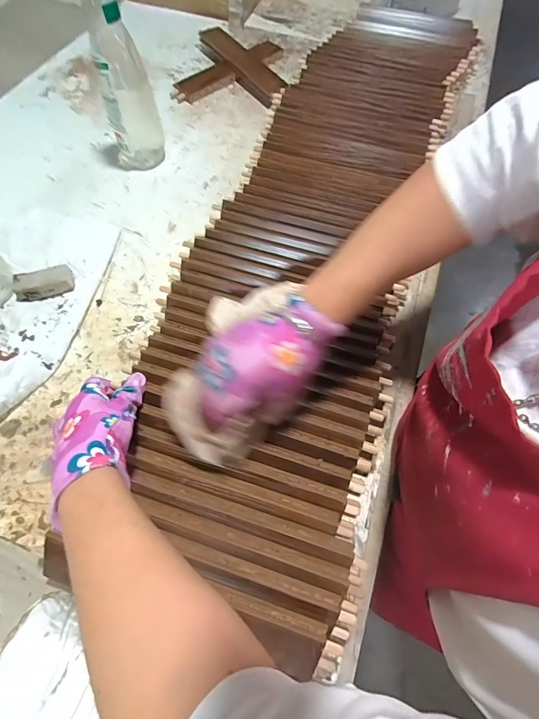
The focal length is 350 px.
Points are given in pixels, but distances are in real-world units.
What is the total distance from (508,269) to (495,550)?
1.254 feet

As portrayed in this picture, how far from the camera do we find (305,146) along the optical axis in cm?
55.3

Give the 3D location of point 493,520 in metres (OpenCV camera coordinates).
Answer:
(0.107, 0.076, 0.164)

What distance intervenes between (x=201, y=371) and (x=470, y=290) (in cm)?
37.1

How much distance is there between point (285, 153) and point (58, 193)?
0.372 meters

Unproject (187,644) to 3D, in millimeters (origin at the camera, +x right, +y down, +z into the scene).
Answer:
(-37, 130, 157)

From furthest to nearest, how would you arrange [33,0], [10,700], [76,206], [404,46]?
1. [33,0]
2. [404,46]
3. [76,206]
4. [10,700]

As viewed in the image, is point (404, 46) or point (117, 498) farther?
point (404, 46)

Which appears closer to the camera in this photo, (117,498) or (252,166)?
(117,498)

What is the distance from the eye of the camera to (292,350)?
293 mm

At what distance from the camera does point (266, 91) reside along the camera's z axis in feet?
2.150

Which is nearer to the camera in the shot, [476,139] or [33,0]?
[476,139]

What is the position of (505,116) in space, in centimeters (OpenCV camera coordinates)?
(17.1, -17.6, 25.0)

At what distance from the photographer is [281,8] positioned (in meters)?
0.903

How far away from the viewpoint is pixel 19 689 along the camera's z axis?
0.221m

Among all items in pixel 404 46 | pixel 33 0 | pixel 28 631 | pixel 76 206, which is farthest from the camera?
pixel 33 0

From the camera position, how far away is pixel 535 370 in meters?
0.191

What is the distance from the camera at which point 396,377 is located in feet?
1.413

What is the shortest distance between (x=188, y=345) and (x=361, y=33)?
2.449 feet

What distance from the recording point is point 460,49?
2.234 feet

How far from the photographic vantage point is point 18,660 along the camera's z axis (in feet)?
0.755

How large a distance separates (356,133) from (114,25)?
366 mm

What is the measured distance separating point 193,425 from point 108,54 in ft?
1.659
